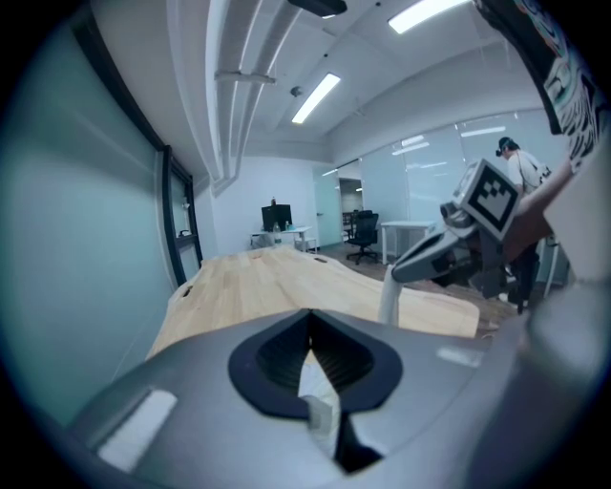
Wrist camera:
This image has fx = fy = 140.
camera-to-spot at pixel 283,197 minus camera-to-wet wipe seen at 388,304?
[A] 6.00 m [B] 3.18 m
B
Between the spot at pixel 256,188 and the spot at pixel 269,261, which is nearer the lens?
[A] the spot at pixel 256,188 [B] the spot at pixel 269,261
B
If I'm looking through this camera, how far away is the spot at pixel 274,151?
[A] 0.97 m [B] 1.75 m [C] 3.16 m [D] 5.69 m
C
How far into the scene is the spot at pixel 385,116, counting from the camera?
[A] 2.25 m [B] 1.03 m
A
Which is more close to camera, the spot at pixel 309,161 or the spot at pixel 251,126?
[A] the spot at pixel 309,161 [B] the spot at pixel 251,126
B
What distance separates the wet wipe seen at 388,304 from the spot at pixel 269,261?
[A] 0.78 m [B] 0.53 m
A
